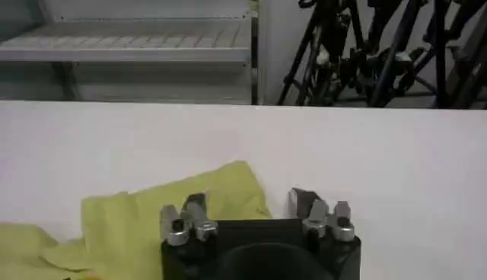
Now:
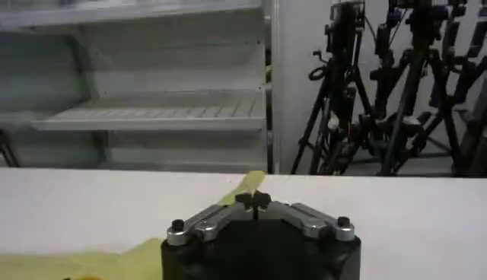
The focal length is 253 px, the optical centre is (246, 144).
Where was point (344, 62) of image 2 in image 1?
out of view
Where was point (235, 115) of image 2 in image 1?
[216, 45]
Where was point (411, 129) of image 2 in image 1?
[401, 66]
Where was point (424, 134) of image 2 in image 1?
[414, 72]
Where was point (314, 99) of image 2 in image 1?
[304, 29]
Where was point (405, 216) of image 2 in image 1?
[398, 150]
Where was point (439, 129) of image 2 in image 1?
[428, 67]
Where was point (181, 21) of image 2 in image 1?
out of view
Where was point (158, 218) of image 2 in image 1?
[129, 153]
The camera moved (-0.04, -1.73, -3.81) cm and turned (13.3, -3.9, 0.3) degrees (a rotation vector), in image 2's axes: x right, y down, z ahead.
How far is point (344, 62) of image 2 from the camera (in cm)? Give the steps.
Match in image 1: out of view, so can't triangulate
Estimated depth ≈ 82.4 cm
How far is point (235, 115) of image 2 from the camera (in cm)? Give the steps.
Match in image 1: (216, 45)
Lens distortion: small
With the camera's turn undone = (216, 45) rotated by (-13.3, 3.9, -0.3) degrees = (234, 109)
Shift in y = 109 - 115 = -6 px, too small to triangulate
Estimated depth ≈ 88.2 cm
